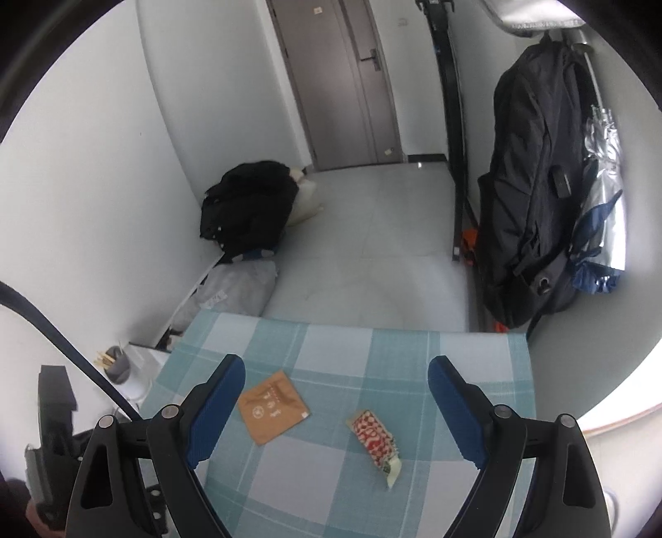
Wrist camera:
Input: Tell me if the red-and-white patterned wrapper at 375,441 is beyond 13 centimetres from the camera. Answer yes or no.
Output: Yes.
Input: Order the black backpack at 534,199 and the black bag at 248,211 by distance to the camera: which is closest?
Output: black backpack
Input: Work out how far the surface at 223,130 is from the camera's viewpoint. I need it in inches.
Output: 46.5
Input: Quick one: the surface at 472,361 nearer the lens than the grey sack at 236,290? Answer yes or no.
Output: Yes.
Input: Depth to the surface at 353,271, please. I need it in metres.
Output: 1.050
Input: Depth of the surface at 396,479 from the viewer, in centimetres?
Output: 15.6
